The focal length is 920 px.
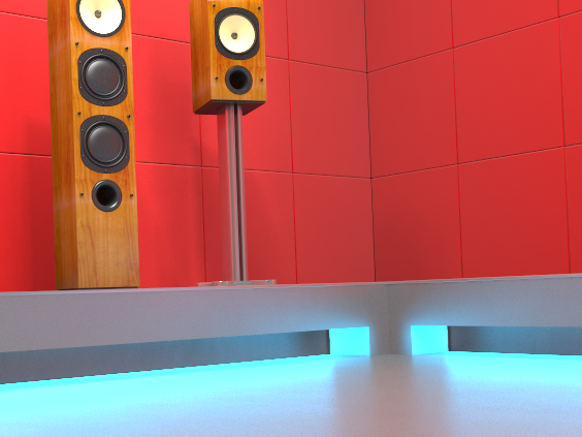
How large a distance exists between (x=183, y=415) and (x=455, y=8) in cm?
283

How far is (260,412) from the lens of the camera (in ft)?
5.68

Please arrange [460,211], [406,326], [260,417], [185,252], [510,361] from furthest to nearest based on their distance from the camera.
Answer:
[460,211], [185,252], [406,326], [510,361], [260,417]

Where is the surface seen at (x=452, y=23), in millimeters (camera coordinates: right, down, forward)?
(687, -834, 4087)

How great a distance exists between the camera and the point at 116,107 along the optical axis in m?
2.86

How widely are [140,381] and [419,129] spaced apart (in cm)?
219

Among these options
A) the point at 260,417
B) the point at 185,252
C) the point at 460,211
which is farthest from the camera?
the point at 460,211

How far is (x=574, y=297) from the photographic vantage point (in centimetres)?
272

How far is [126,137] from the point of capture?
2.86 m

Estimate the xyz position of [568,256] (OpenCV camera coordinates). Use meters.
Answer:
(1.06, 0.15, 3.64)

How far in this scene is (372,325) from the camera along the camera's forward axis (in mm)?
3176

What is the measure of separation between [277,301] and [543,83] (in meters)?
1.55

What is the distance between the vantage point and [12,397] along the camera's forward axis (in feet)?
6.92

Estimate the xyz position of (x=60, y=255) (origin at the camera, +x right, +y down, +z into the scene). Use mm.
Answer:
(-740, 118, 2884)

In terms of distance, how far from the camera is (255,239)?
12.8 feet

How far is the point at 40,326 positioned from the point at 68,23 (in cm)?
101

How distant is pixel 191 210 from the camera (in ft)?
12.1

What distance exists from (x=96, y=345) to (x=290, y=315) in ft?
2.35

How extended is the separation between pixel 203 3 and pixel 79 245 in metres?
1.00

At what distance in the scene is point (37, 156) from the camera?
3.24m

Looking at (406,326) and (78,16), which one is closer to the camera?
(78,16)

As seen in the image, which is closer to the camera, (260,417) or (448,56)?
(260,417)

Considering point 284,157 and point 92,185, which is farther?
point 284,157
